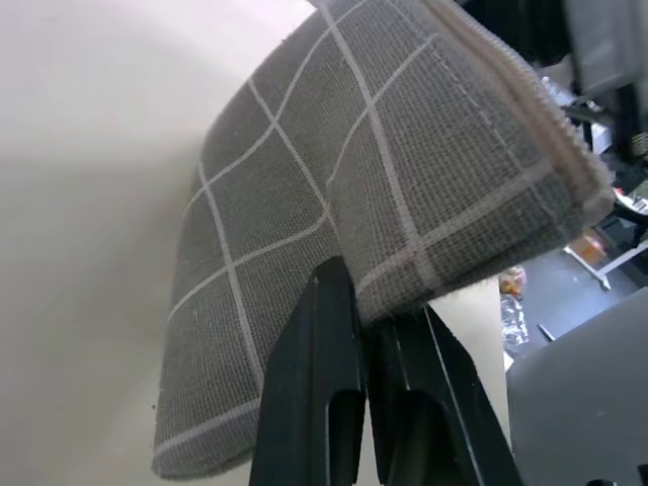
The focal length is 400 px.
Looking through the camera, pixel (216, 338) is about 103 mm away.
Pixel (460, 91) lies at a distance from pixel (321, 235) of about 50 mm.
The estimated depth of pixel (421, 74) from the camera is 83 mm.
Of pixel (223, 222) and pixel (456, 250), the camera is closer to pixel (456, 250).
